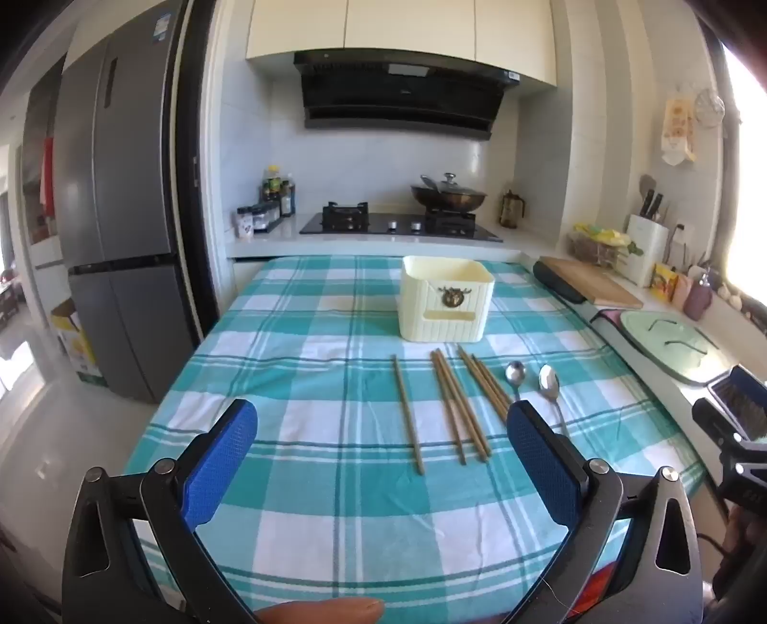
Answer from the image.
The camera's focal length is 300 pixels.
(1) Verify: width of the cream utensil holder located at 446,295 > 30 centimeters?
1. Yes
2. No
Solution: 2
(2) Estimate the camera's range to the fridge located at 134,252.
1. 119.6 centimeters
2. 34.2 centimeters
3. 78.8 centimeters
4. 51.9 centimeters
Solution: 3
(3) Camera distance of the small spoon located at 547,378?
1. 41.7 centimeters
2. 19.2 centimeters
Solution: 1
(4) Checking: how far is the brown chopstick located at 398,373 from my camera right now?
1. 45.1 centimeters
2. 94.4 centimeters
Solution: 1
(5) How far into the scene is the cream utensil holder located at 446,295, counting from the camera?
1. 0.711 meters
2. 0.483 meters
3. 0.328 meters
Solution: 2
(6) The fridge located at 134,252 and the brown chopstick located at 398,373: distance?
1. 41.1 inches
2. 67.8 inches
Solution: 1
